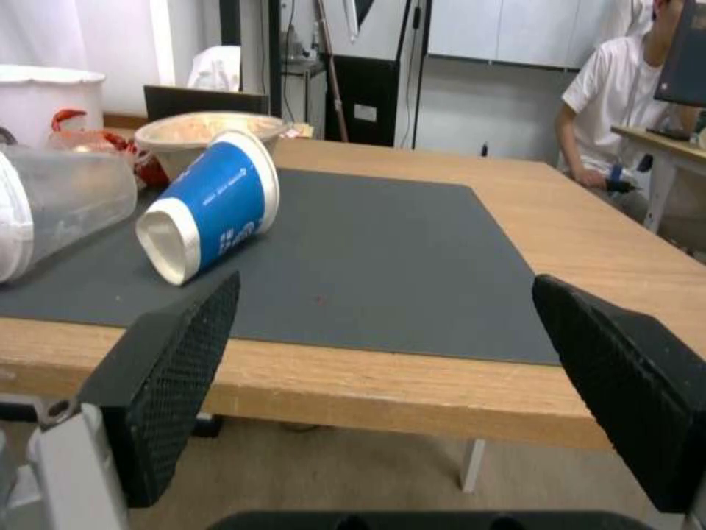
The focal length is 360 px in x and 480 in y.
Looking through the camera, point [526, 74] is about 2.65 metres away.
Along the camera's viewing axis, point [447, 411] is 0.21 metres out.
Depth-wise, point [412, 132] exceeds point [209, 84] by 2.06 metres.
